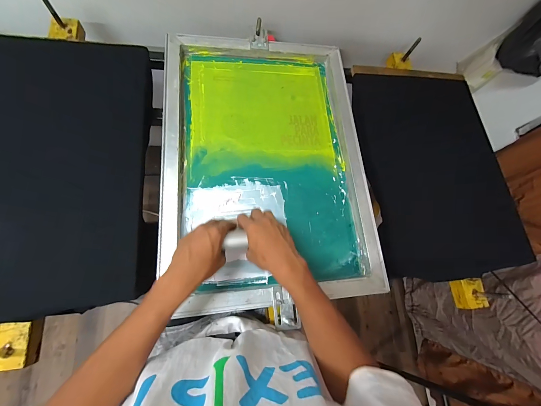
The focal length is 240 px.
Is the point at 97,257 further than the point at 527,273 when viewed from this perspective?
No

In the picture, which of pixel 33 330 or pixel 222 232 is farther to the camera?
pixel 33 330

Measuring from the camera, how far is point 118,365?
289mm

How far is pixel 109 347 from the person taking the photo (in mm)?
293

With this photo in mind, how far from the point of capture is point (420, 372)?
1.255 meters

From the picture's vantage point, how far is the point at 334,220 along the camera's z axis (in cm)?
56.8

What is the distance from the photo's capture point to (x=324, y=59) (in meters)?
0.691

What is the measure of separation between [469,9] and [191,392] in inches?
47.72

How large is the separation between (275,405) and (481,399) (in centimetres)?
112.5

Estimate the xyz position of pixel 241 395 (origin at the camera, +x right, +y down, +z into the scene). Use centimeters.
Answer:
(-2.8, 18.9, 24.1)

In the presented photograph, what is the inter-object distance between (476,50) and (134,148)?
1206 millimetres

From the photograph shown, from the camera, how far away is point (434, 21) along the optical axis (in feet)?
2.709

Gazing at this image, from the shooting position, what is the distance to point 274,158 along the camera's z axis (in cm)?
59.0

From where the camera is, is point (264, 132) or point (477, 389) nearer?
point (264, 132)

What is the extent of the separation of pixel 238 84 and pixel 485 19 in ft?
2.798

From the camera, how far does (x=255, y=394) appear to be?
249 millimetres

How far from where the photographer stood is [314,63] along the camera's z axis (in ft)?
2.286

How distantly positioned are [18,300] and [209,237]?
397mm

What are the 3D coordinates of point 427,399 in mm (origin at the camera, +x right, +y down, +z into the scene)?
(823, 1025, 1276)

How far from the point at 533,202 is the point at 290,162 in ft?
2.746

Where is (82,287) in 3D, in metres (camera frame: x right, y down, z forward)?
(-0.394, 0.177, 0.513)

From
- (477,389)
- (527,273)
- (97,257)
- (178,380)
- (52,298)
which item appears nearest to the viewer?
(178,380)

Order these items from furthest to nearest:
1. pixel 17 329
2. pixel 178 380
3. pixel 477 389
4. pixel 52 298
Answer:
pixel 477 389, pixel 52 298, pixel 17 329, pixel 178 380
